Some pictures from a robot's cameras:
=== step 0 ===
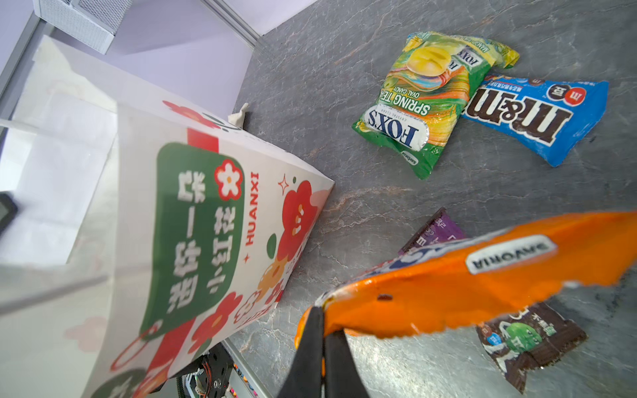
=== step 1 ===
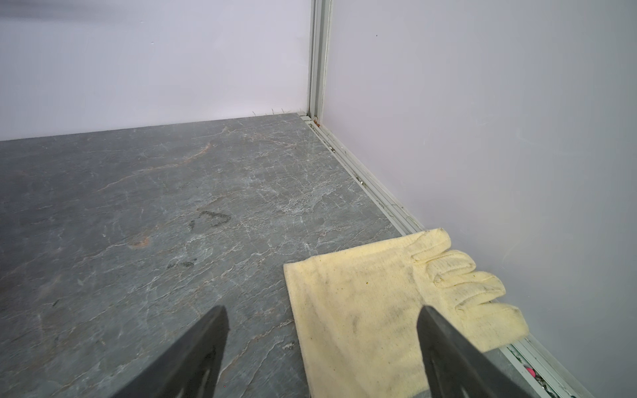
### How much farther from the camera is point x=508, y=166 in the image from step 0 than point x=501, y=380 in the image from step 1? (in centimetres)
14.9 centimetres.

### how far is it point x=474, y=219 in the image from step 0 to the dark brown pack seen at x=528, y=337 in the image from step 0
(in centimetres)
9.2 centimetres.

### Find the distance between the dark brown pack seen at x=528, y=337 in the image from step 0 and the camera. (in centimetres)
15.5 centimetres.

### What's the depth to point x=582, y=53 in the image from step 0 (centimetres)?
19.6 centimetres.

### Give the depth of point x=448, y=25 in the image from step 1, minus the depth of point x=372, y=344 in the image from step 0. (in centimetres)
4.8 centimetres.

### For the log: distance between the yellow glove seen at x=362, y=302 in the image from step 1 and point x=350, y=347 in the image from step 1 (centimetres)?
4.2 centimetres.

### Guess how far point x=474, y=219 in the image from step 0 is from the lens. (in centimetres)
21.4 centimetres.

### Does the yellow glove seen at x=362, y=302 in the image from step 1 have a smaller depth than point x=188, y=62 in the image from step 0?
Yes.

